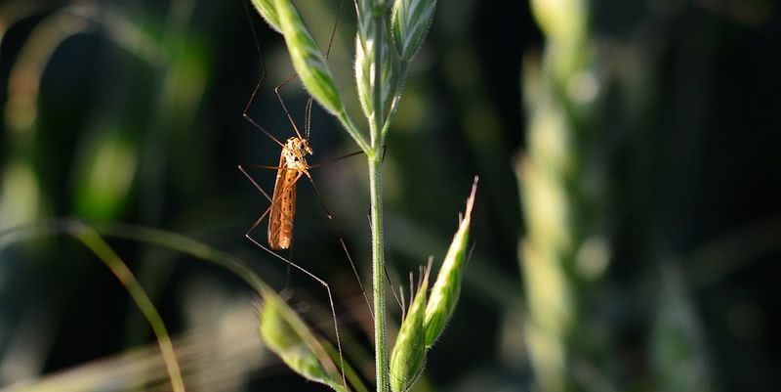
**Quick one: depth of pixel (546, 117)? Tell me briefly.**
Close to 281 millimetres.

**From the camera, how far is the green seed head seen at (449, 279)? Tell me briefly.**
About 166 millimetres.

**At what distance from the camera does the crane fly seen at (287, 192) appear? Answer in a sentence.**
That's 211 millimetres.

